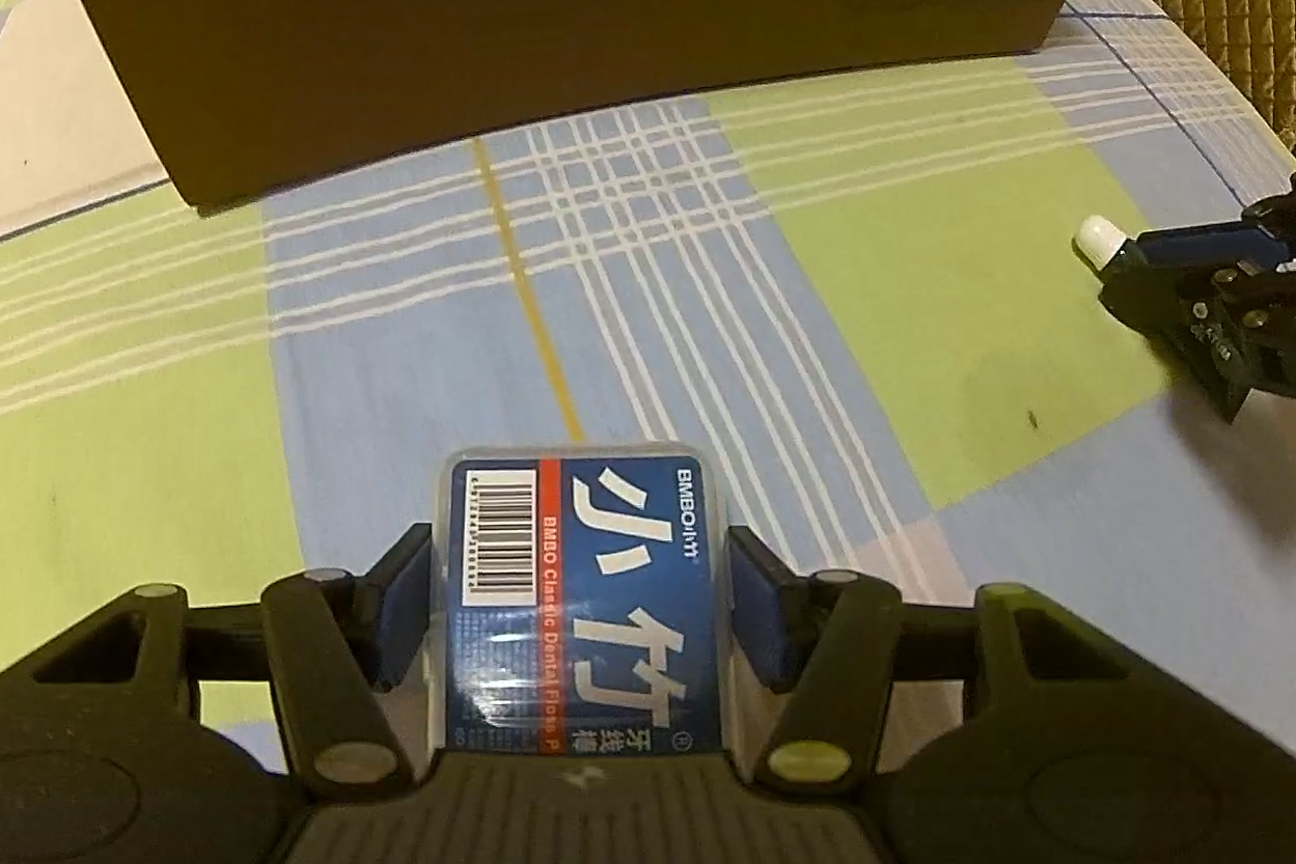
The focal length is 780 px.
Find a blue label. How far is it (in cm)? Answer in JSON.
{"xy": [584, 645], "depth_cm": 12.5}
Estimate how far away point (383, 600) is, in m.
0.11
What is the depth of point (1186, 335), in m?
0.19
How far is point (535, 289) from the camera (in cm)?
20.5
